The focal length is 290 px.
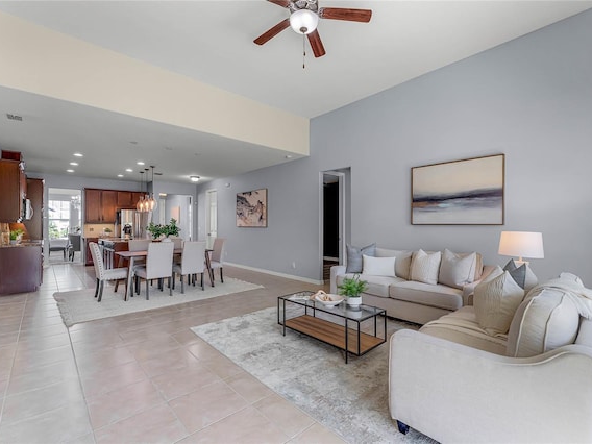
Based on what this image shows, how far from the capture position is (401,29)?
3.22m

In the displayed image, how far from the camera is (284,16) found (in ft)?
10.3

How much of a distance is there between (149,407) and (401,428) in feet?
5.22

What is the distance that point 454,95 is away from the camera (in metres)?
3.95

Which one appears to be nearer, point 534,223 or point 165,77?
point 534,223

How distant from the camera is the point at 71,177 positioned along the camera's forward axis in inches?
344

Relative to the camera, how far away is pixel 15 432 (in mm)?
1738

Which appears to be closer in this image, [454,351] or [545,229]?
[454,351]

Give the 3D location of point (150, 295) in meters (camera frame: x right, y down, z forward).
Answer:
(-2.38, 1.20, 4.89)

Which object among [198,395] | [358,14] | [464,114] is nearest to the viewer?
[198,395]

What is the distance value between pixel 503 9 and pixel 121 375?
4.88 meters

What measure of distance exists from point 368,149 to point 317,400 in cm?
403

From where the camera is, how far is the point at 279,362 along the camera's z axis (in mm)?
2560

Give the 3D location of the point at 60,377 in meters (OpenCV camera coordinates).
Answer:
(-1.82, 1.21, 2.33)

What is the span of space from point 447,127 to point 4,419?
16.8ft

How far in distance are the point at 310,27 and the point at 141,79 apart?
257cm

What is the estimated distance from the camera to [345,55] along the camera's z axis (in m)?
3.73

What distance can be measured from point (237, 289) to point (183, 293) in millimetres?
893

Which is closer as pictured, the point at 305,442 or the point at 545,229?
the point at 305,442

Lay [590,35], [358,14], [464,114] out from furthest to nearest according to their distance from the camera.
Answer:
[464,114]
[590,35]
[358,14]

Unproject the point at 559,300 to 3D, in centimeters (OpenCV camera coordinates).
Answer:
(128, 38, 141)

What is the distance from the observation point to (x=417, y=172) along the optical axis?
4317 mm

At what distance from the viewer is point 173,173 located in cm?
837
